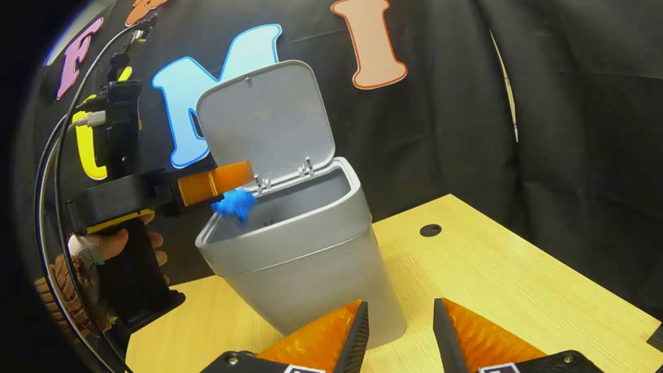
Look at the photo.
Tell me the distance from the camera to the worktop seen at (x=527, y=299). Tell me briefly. Depth: 10.7 inches.
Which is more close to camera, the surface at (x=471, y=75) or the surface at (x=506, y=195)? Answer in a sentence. The surface at (x=471, y=75) is closer to the camera.
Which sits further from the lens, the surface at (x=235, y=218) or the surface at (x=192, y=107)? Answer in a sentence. I'd go with the surface at (x=192, y=107).
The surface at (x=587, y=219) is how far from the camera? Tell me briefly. Around 15.2 inches.
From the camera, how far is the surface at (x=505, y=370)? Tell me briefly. 1.8 inches.
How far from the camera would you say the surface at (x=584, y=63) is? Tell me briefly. 10.7 inches or so.
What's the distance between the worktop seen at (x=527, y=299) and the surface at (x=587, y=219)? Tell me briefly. Estimated: 14.0 inches.
